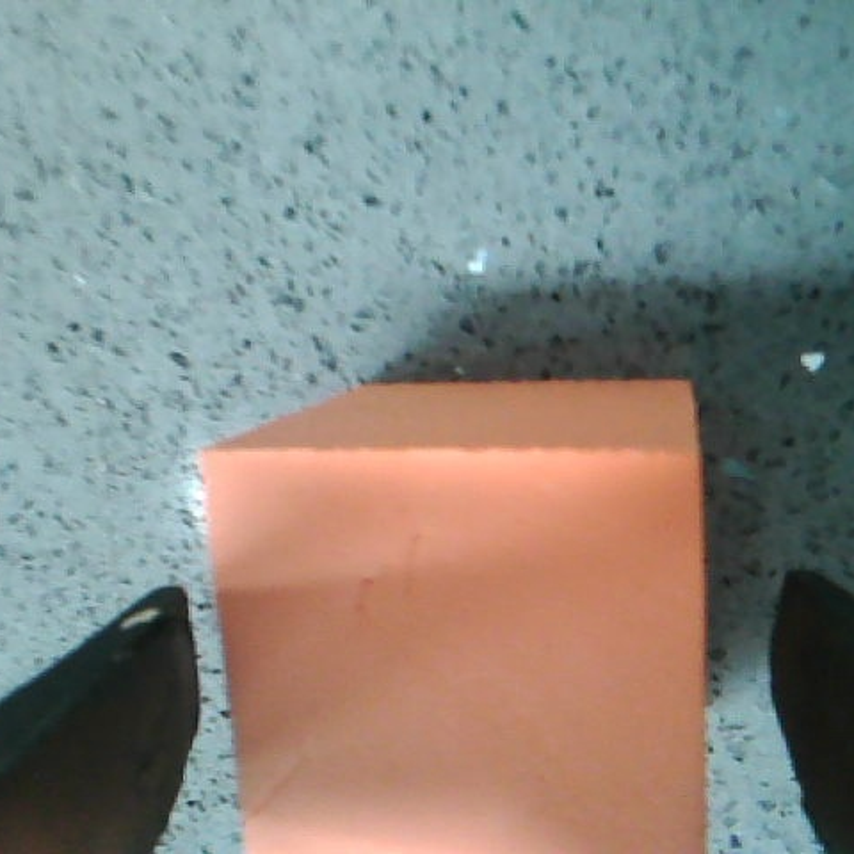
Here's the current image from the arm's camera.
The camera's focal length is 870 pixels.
How much must you move, and which ways, to put your fingers on the orange cube at (461, 614), in centimeters? 0.5 centimeters left / 1.2 centimeters up / 1.1 centimeters back
